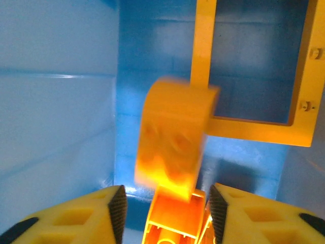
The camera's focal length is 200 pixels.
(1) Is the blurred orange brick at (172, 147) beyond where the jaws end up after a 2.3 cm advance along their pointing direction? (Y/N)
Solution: N
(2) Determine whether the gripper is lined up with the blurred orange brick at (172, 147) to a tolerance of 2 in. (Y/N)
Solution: Y
